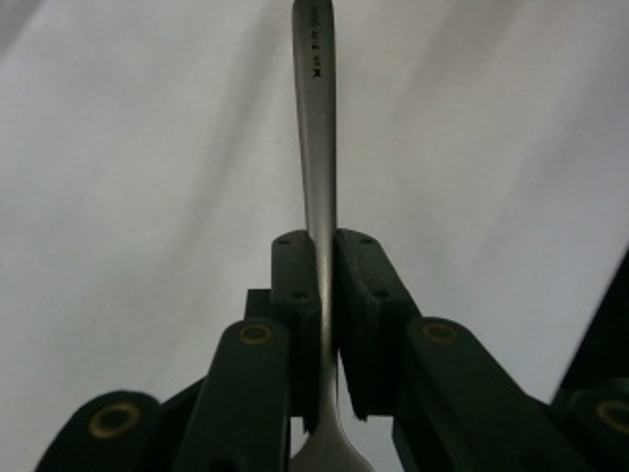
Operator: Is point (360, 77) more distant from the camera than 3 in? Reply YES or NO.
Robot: YES
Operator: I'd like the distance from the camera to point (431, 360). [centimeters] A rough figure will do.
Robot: The camera is 6 cm from point (431, 360).
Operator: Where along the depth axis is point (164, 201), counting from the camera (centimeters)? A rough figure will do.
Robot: About 15 cm.
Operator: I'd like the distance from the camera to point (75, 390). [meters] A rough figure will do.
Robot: 0.14 m or so.
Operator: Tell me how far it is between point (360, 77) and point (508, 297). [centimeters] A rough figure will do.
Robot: About 10 cm apart.
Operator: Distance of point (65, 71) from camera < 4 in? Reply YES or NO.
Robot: NO
